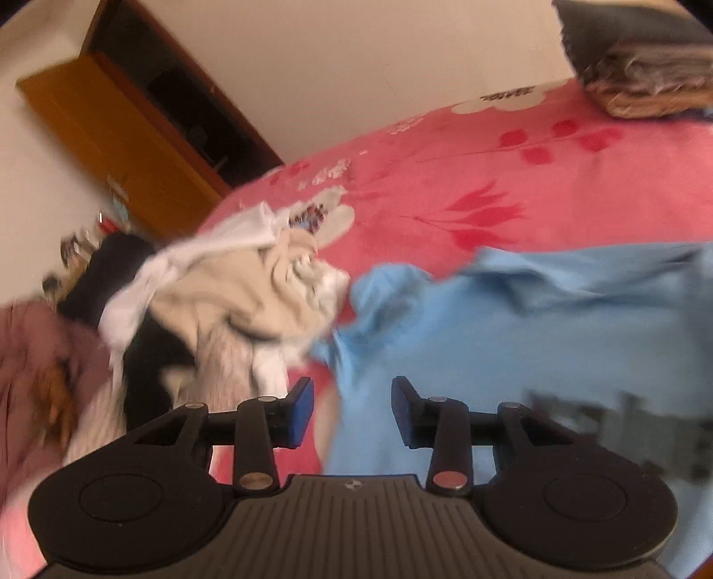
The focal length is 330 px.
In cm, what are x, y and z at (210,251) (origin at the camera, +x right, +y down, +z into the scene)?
(-18.3, -6.8, 38.8)

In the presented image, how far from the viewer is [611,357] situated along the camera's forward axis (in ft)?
0.628

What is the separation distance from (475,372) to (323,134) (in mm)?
1659

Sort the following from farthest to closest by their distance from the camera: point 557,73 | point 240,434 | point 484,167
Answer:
1. point 557,73
2. point 484,167
3. point 240,434

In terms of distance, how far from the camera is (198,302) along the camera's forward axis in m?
0.338

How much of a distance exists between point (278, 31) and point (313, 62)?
240mm

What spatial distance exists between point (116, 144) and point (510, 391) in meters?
2.333

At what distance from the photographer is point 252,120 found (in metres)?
1.644

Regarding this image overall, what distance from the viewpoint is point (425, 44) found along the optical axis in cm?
98.2

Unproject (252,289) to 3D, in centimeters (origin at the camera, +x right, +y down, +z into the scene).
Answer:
(-10.8, -1.6, 33.6)

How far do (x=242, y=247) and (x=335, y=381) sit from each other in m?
0.197

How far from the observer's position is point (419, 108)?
4.137ft

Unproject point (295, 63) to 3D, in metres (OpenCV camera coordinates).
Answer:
(-0.282, -1.133, 1.233)

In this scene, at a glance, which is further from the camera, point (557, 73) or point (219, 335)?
point (557, 73)

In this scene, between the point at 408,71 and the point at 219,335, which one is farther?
the point at 408,71

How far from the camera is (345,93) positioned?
1318 mm

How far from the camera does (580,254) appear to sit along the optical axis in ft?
0.805

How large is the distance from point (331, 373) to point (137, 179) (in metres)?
2.075

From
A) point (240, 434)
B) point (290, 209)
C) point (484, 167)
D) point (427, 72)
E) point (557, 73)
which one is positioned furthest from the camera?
point (427, 72)

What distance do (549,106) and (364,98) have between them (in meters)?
1.131

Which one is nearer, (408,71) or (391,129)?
(391,129)

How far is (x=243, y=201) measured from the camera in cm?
86.8

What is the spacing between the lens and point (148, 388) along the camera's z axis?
0.291 metres
